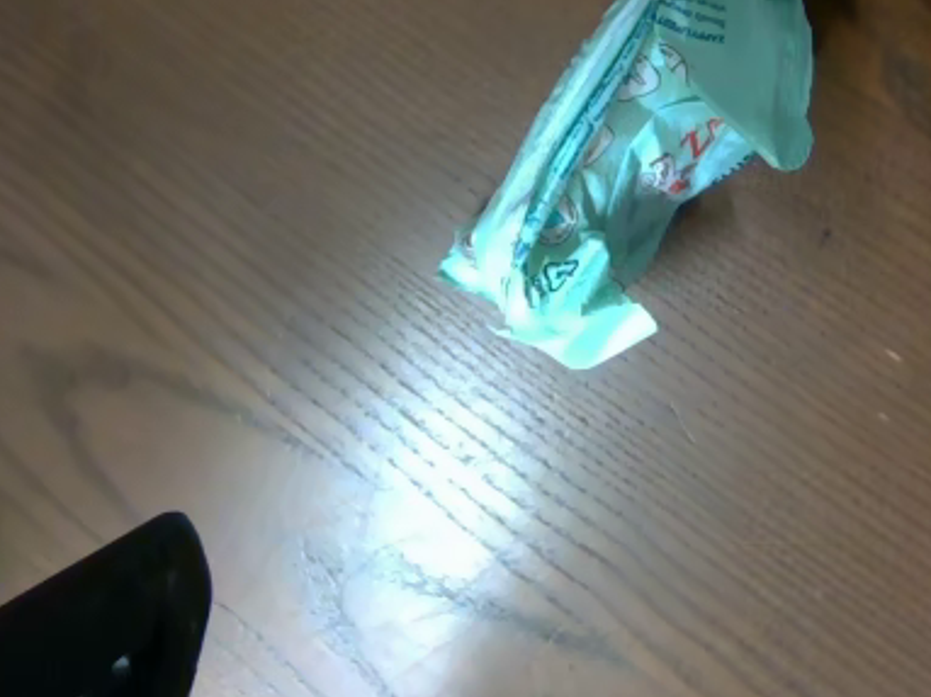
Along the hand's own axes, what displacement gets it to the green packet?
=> Right by 9 mm / up by 22 mm / forward by 108 mm.
